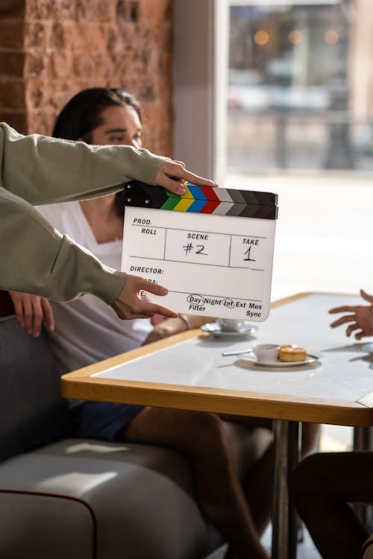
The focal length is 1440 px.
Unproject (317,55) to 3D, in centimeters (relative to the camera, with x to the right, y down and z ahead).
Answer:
(182, -311, 1996)

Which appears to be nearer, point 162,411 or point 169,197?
point 169,197

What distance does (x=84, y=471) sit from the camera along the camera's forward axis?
3600 mm

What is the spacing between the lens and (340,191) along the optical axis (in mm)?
18538

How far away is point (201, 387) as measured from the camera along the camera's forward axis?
315cm

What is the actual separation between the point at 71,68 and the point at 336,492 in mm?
2565

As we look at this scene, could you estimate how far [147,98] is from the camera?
6.23 meters

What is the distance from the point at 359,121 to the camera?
2080 centimetres

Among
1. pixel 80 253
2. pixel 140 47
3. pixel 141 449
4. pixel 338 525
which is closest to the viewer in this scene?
pixel 80 253

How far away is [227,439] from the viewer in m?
4.08

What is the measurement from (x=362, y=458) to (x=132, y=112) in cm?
164

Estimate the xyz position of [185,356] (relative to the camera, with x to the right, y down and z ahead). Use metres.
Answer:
(0.00, 0.20, 3.65)

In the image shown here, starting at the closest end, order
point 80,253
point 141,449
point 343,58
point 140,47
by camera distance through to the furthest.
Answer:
point 80,253
point 141,449
point 140,47
point 343,58

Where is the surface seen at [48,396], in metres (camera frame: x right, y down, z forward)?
(-0.39, 0.33, 4.04)

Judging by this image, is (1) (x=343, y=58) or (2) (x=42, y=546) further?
(1) (x=343, y=58)

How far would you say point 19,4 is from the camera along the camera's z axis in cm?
483

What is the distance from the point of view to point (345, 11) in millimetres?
20773

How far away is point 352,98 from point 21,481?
58.2 feet

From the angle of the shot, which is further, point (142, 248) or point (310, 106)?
point (310, 106)

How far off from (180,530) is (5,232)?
139cm

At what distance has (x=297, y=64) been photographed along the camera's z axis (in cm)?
2067

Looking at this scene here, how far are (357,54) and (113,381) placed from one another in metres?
17.1

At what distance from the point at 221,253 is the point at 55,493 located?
80 centimetres
